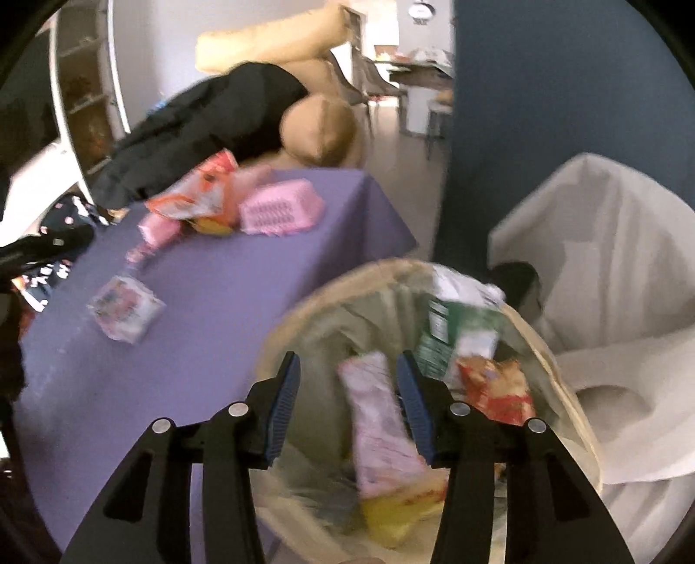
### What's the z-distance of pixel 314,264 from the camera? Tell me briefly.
Looking through the camera, pixel 314,264 is about 23.7 centimeters away.

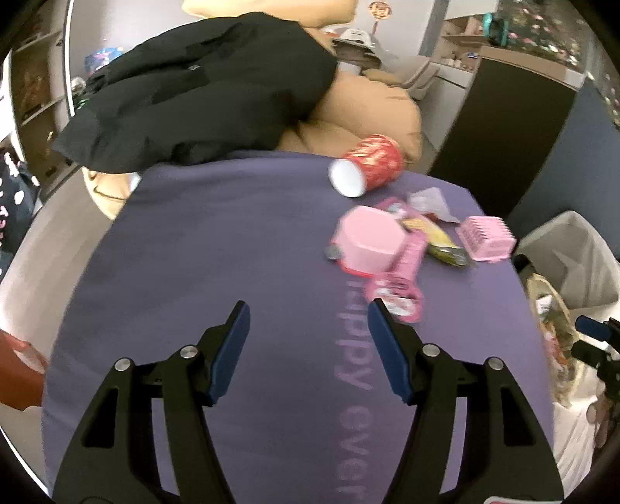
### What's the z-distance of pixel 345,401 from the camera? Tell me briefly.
Looking through the camera, pixel 345,401 is about 13.8 centimeters away.

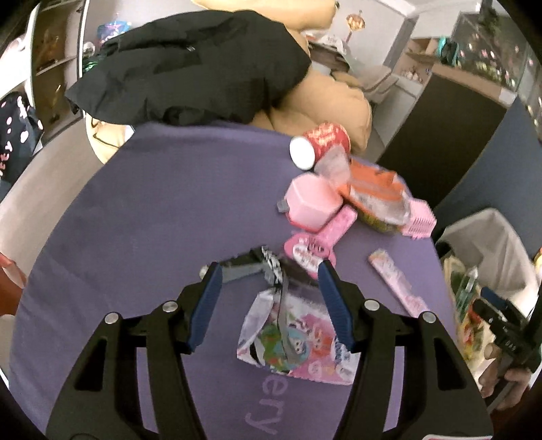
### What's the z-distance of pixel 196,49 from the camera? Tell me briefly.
Looking through the camera, pixel 196,49 is about 38.0 centimeters away.

